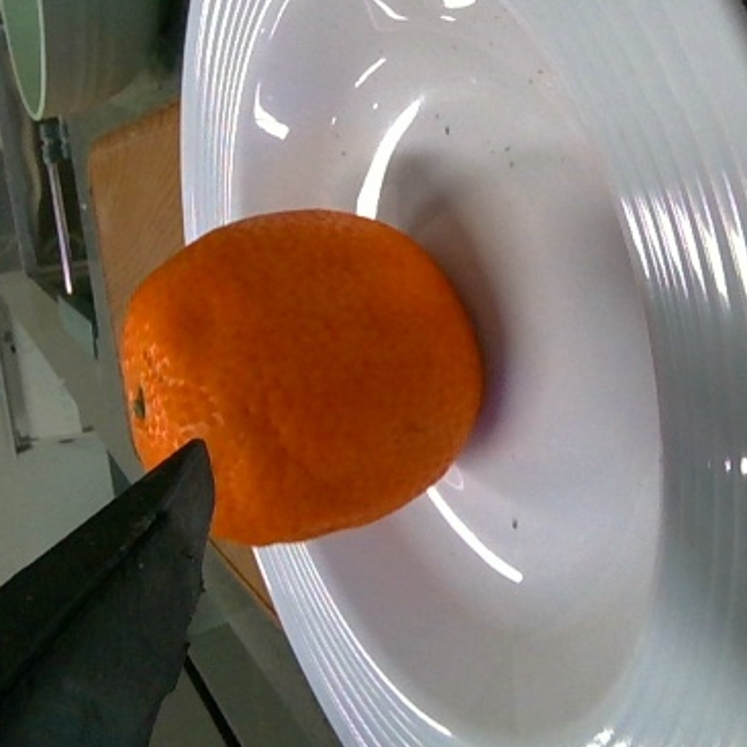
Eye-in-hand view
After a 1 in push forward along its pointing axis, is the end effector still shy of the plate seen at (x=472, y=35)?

yep

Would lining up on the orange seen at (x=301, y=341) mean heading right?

nope

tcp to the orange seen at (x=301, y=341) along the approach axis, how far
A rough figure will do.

2 in

